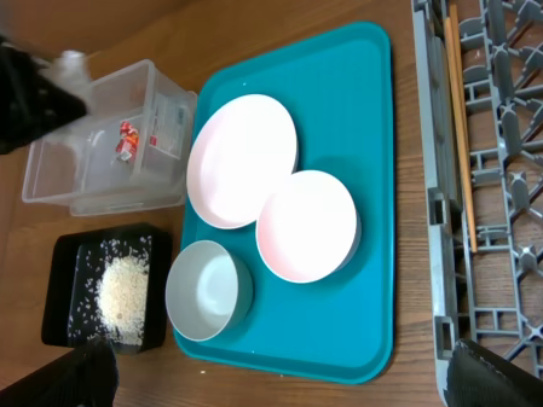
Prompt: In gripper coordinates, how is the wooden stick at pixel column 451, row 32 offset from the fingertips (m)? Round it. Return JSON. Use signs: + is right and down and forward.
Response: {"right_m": 0.17, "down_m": -0.08, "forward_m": 0.37}

